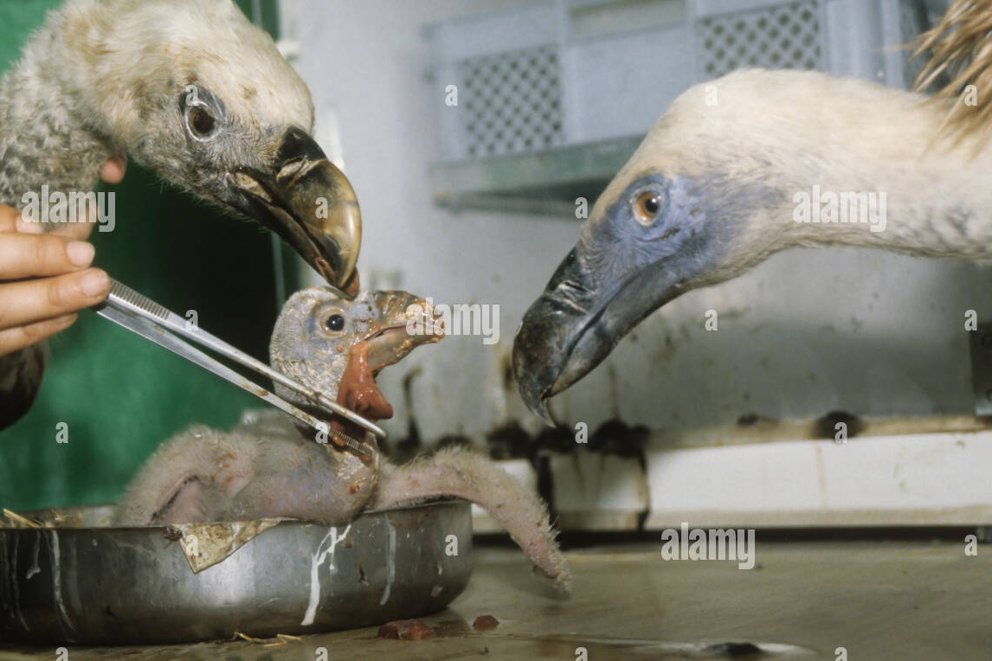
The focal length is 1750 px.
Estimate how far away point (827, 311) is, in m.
1.05
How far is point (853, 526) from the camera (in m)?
1.01
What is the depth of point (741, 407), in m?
1.07
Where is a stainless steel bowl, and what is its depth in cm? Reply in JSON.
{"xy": [221, 594], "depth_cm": 71.5}
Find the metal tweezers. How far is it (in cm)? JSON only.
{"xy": [166, 338], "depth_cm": 72.1}
